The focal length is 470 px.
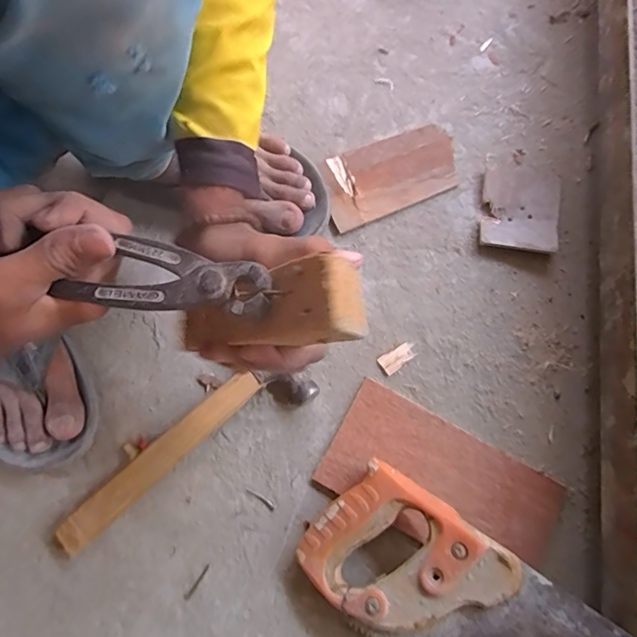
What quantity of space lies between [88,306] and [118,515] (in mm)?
226

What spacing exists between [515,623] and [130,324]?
0.411 meters

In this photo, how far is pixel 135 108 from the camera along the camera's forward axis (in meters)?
0.257

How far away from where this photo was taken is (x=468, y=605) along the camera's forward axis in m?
0.346

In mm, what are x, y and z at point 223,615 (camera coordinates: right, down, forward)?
(-79, 247, 395)

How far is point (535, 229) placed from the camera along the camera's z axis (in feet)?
1.551

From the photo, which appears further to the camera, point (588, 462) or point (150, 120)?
point (588, 462)

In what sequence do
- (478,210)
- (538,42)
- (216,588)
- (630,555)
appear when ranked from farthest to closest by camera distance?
(538,42), (478,210), (216,588), (630,555)

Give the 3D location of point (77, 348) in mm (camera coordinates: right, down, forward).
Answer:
(-230, 29, 454)

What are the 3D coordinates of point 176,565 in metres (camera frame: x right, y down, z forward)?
(-0.122, 0.212, 0.407)

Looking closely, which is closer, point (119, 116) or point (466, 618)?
point (119, 116)

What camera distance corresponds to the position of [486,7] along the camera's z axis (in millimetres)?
566

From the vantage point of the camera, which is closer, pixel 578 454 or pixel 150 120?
pixel 150 120

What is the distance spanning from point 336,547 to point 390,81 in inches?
19.03

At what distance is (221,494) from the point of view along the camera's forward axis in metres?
0.423

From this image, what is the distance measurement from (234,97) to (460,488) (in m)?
0.353

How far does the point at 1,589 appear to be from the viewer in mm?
406

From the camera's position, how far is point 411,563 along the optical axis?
36.3 cm

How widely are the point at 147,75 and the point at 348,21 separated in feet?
1.400

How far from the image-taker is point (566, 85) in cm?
53.5

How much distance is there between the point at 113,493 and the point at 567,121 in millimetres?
592

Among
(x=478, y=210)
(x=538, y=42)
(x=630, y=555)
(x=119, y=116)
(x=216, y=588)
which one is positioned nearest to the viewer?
(x=119, y=116)

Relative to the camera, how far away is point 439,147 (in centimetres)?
50.9
